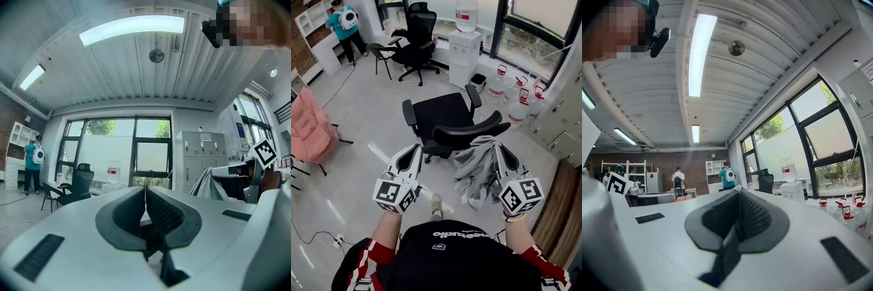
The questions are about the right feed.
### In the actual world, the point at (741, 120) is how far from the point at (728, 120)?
0.50 m.

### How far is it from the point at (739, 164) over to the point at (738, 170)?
0.33 m.

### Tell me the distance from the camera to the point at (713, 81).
1.64 m.

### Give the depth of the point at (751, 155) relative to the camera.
3.69 m.

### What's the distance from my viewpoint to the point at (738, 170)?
4.17 m.

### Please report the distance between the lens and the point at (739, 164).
4.09 m.

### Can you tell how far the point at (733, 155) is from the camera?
4.55 m.

